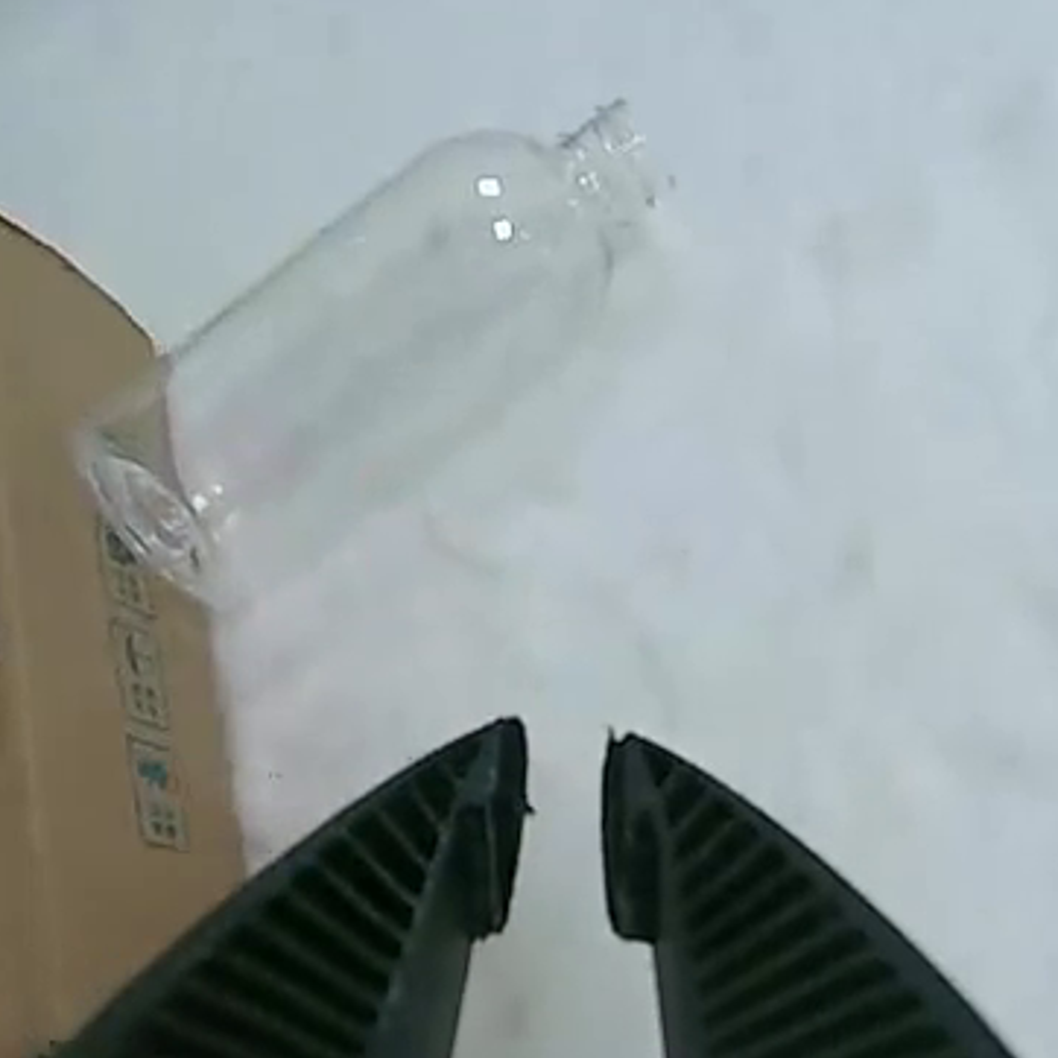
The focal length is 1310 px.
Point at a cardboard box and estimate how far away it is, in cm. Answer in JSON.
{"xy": [45, 793], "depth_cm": 20.1}
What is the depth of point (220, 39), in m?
0.322
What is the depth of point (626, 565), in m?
0.237
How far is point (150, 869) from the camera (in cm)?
21.6
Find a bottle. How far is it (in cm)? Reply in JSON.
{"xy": [439, 299], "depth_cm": 27.2}
